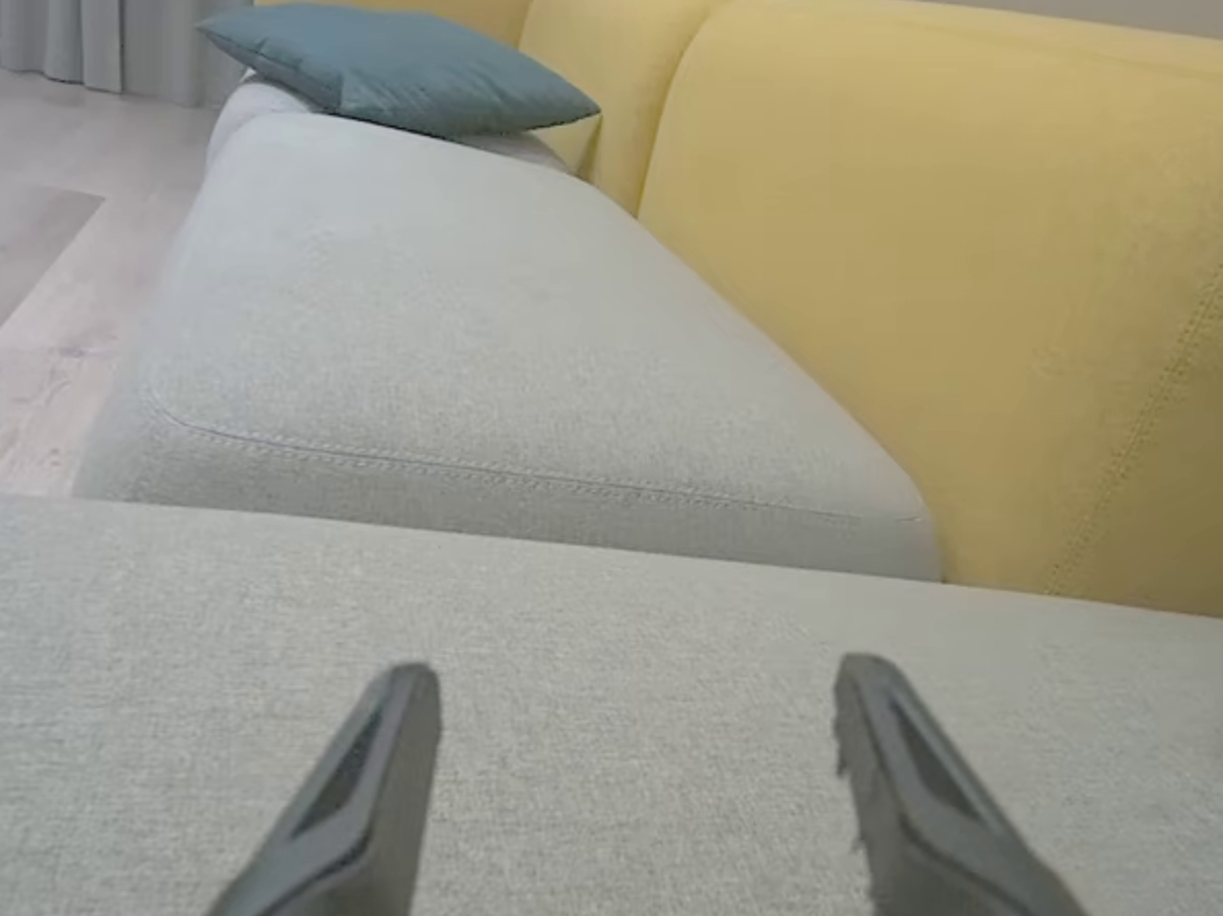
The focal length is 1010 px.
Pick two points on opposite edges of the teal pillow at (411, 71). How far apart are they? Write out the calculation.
Actual size ≈ 66.6 cm
Edges: (200, 29), (597, 108)
Size in pixels = √((597 - 200)² + (108 - 29)²) = 405 px
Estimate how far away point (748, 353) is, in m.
0.874
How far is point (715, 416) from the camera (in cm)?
69.3
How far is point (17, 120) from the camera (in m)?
2.485
